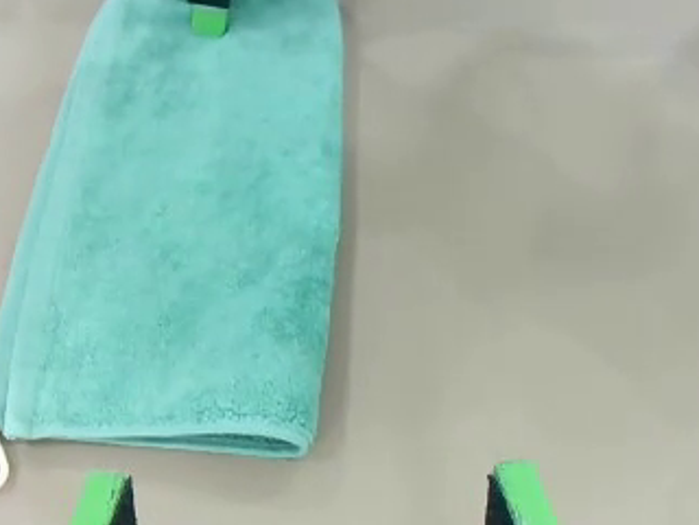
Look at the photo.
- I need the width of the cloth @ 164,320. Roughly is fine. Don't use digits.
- Eighteen centimetres
